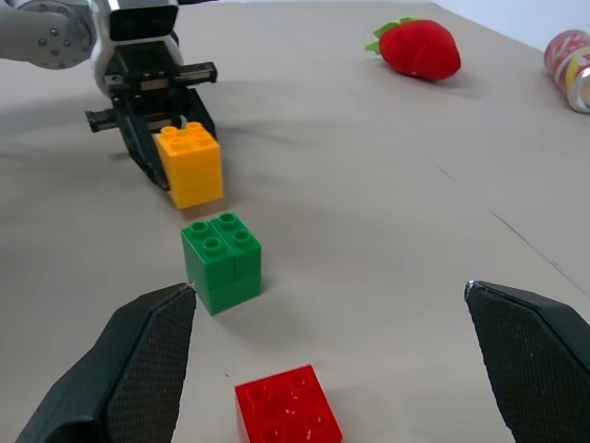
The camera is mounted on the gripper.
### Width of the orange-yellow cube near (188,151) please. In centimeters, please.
3.5

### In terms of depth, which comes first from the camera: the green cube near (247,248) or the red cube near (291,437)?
red cube

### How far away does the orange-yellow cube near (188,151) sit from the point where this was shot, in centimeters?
24.4

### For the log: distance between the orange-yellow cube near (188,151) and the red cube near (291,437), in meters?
0.172

